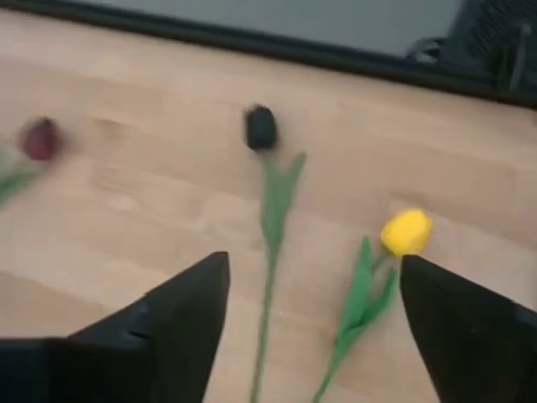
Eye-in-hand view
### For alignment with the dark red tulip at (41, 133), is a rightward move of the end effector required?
No

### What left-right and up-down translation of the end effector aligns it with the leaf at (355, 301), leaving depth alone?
Right: 53 mm, down: 140 mm

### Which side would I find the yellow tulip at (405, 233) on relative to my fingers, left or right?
Right

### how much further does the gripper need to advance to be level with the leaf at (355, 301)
Approximately 177 mm

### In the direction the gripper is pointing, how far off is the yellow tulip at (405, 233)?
Approximately 186 mm

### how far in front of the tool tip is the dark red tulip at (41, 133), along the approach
Approximately 284 mm

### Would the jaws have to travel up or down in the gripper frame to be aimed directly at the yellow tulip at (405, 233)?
Down

